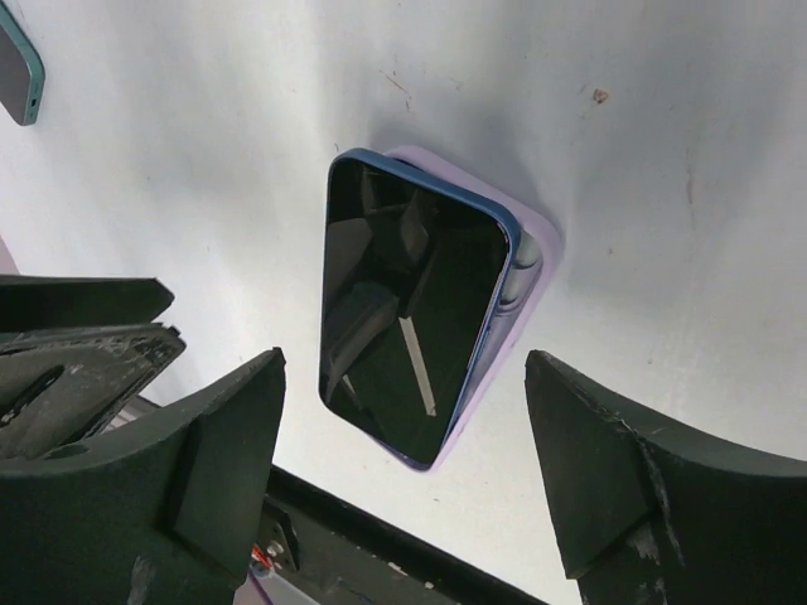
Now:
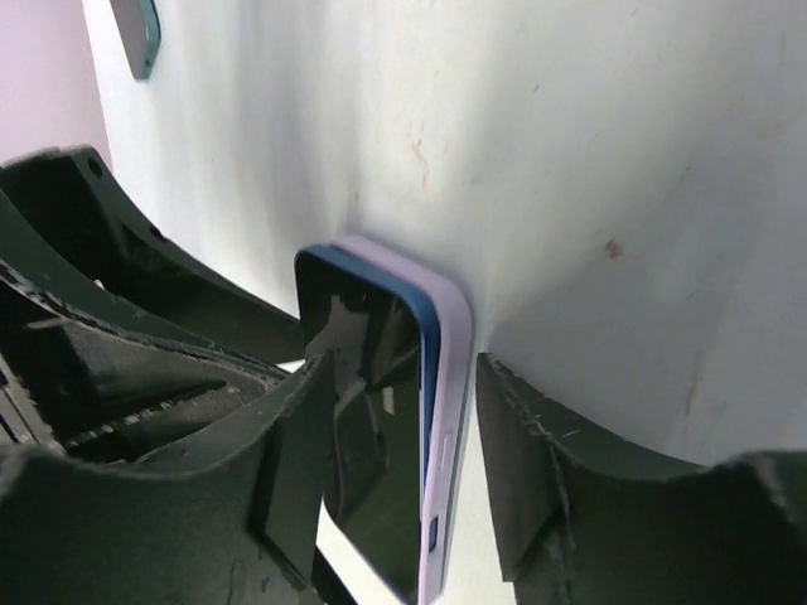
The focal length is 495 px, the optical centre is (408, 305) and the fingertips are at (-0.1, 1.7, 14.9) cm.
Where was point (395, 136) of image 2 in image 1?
[366, 76]
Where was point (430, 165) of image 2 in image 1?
[411, 89]
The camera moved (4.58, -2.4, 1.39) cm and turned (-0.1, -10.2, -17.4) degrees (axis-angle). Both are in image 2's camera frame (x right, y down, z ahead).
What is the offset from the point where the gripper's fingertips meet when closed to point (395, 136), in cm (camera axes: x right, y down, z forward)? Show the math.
Match in image 1: (366, 76)
Lens distortion: small
Without the rotation = (366, 76) rotated by (0.1, 10.2, 17.4) degrees = (525, 83)
Shift in x = 525 - 395 = 130 px
Pixels from centre = 525 - 408 = 117 px
Depth = (focal length * move right - pixels from centre * move ahead) / shift = (495 * 4.58 - 117 * 1.39) / 130 = (2267.1 - 162.63) / 130 = 2104.47 / 130 = 16.2 cm
Right of the camera = (x - centre x) * depth / focal length = (395 - 408) * 16.2 / 495 = -0.4 cm
Down from the camera = (y - centre y) * depth / focal length = (136 - 305) * 16.2 / 495 = -5.5 cm
Offset = (right, down, depth) - fingertips = (-0.4, -5.5, 16.2) - (-0.1, 1.7, 14.9) = (-0.3, -7.2, 1.3) cm
Would closing now pinch that exact spot? no
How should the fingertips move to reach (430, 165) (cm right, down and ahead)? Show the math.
Match in image 1: (411, 89)
Lens distortion: small
Without the rotation = (411, 89) rotated by (0.1, 10.2, 17.4) degrees = (566, 106)
Shift in x = 566 - 430 = 136 px
Pixels from centre = 566 - 408 = 158 px
Depth = (focal length * move right - pixels from centre * move ahead) / shift = (495 * 4.58 - 158 * 1.39) / 136 = (2267.1 - 219.62) / 136 = 2047.48 / 136 = 15.1 cm
Right of the camera = (x - centre x) * depth / focal length = (430 - 408) * 15.1 / 495 = 0.7 cm
Down from the camera = (y - centre y) * depth / focal length = (165 - 305) * 15.1 / 495 = -4.3 cm
Offset = (right, down, depth) - fingertips = (0.7, -4.3, 15.1) - (-0.1, 1.7, 14.9) = (0.8, -6.0, 0.2) cm
Would closing now pinch that exact spot? no
